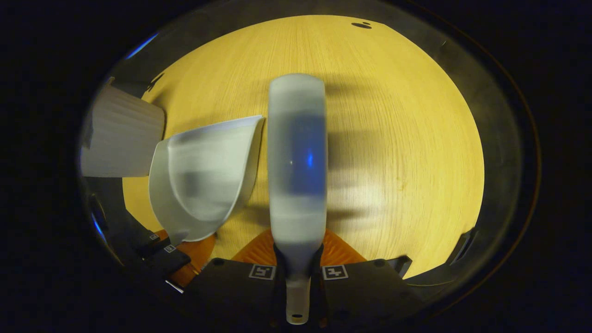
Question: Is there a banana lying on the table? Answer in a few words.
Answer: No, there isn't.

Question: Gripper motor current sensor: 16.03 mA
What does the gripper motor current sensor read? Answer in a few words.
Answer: 16.03 mA

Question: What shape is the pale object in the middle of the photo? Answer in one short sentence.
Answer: It is long and narrow with rounded corners at its far end.

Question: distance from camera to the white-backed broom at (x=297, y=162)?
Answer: Close to 3 inches.

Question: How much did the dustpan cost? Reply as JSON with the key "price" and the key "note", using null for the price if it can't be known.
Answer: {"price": null, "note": "The photo can't show what the dustpan cost."}

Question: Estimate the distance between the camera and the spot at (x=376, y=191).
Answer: Its depth is about 7 inches.

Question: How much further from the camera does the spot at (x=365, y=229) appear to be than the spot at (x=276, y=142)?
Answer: My estimate is 3 inches.

